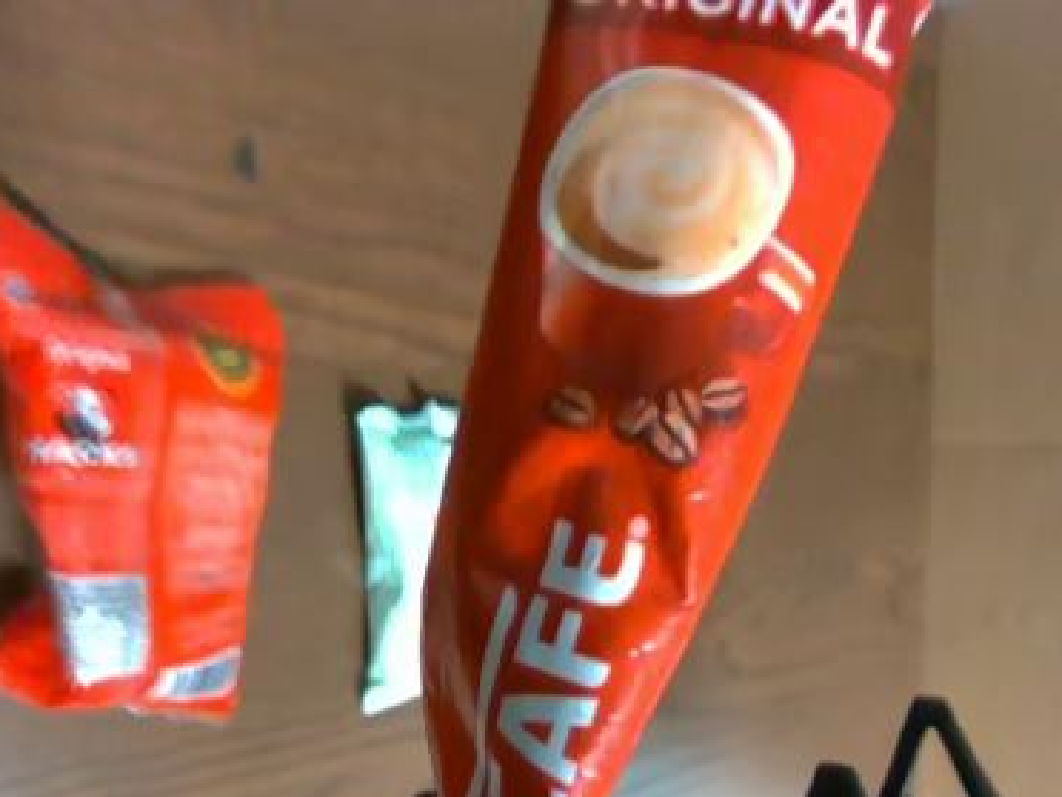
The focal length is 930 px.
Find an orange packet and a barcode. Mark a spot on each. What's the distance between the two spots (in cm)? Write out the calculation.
Orange packet: pixel (712, 101), depth ≈ 6.5 cm
Barcode: pixel (104, 609), depth ≈ 27.1 cm
Difference in the image plane ≈ 13.9 cm
Depth difference = 27.1 - 6.5 = 20.6 cm
Total distance = sqrt(difference in the image plane^2 + depth difference^2) = sqrt(13.9^2 + 20.6^2) = 24.9 cm
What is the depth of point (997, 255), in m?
0.837
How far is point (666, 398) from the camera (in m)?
0.069
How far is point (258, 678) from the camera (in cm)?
36.8
